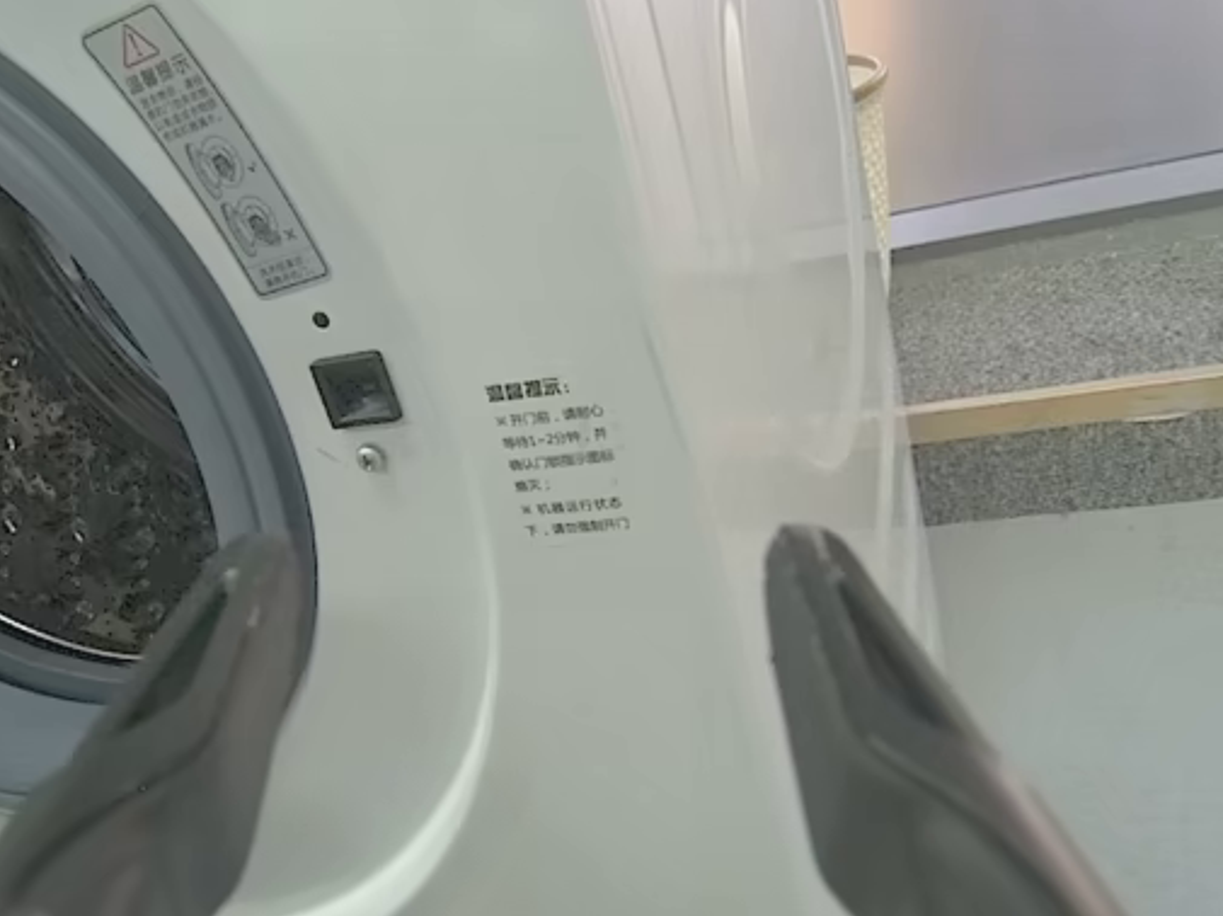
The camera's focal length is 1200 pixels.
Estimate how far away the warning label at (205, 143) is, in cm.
29.1
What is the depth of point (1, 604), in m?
0.545
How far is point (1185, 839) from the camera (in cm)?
62.0
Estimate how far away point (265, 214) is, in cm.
30.4
